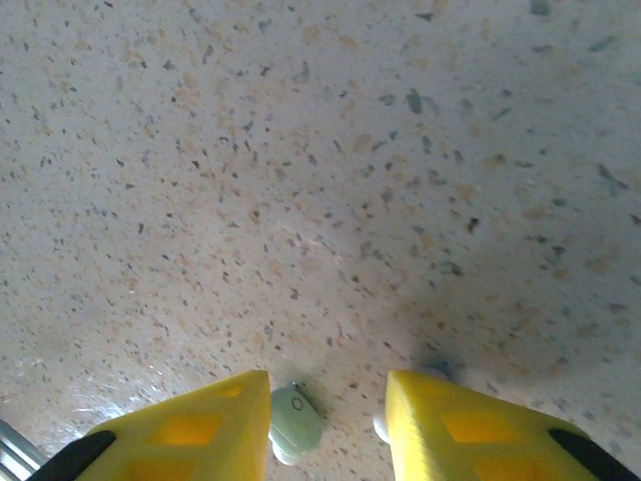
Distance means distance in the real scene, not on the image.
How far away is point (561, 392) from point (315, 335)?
0.06m

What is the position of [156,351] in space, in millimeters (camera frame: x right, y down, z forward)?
(-64, 41, 151)

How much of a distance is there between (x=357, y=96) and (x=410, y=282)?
0.05 metres

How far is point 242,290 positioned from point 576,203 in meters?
0.09

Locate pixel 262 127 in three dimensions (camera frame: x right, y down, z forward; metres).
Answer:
(-0.015, -0.030, 0.100)

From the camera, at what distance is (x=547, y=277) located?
84 millimetres

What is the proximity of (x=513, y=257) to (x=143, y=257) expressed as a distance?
0.378 feet

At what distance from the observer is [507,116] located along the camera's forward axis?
7.7cm

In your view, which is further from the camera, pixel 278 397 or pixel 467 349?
pixel 278 397

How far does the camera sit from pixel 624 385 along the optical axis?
0.278 ft

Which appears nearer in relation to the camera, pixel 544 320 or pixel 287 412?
pixel 544 320

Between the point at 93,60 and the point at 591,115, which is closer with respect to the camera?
the point at 591,115

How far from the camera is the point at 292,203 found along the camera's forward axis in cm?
10.4

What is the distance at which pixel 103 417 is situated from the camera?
18.7 cm

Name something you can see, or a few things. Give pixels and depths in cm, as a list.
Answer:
- mint green earbud (295, 425): 11.8 cm

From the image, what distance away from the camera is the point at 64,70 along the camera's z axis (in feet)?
0.40

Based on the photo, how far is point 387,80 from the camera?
0.08 m

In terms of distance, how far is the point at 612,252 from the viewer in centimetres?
7.7
